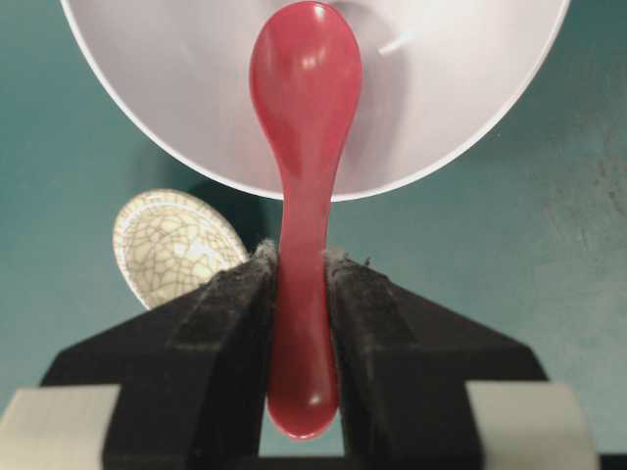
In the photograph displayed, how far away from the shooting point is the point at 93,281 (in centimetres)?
33.5

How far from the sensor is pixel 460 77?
0.202m

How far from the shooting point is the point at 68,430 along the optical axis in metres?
0.070

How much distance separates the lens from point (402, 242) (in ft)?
0.924

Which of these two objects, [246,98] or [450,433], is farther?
[246,98]

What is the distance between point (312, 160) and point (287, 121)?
0.043 ft

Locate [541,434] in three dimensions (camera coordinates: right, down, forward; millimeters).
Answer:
(26, 21, 70)

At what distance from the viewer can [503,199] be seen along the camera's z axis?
0.862ft

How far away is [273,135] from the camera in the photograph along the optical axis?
173mm

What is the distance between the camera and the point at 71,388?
7.6 centimetres

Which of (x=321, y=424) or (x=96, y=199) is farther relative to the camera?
(x=96, y=199)

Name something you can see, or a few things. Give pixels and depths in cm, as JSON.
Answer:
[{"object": "spoon", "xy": [305, 79], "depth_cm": 17.4}, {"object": "bowl", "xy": [441, 88], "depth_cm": 20.8}]

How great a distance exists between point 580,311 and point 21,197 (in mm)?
274

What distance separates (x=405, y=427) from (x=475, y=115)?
0.138 meters

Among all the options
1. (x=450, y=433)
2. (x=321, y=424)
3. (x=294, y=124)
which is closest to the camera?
(x=450, y=433)

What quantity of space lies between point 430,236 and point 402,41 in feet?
0.286

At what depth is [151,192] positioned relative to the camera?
270 millimetres

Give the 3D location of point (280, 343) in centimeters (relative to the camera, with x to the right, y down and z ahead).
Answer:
(-0.7, 2.4, 15.2)
